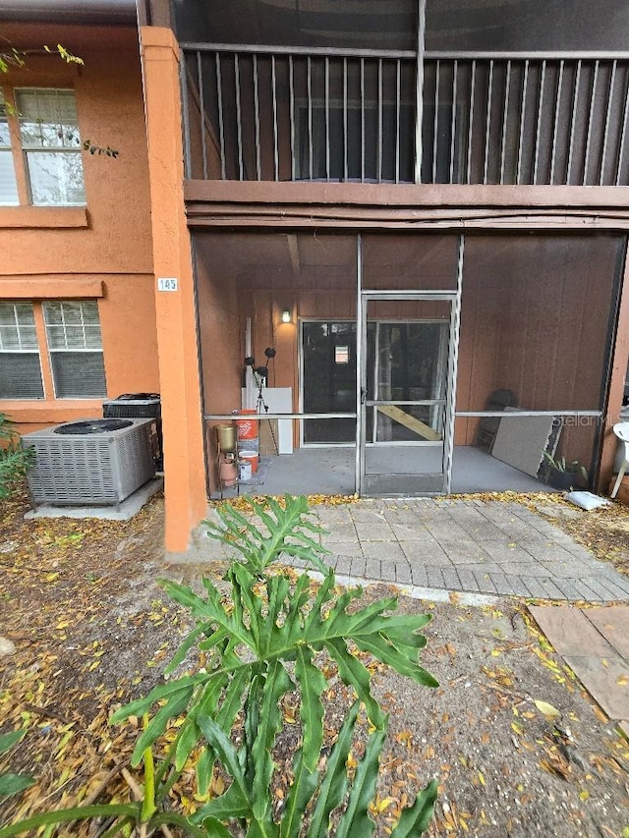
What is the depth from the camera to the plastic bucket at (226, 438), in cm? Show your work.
Edges: (226, 424), (227, 452)
Actual span across the line of sight ≈ 34.6 cm
Span in pixels = sqrt((227 - 226)^2 + (452 - 424)^2) = 28 px
Focal length ≈ 350 px
Depth = focal length * actual span / span in pixels = 350 * 34.6 / 28 = 432.5 cm
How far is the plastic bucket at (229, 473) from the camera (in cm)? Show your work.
Edges: (227, 460), (227, 486)
Actual span across the line of sight ≈ 32.5 cm
Span in pixels = 486 - 460 = 26 px
Depth = focal length * actual span / span in pixels = 350 * 32.5 / 26 = 437.5 cm
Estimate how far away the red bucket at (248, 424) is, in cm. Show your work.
Edges: (247, 409), (247, 440)
Actual span across the line of sight ≈ 41.7 cm
Span in pixels = 440 - 409 = 31 px
Depth = focal length * actual span / span in pixels = 350 * 41.7 / 31 = 470.8 cm
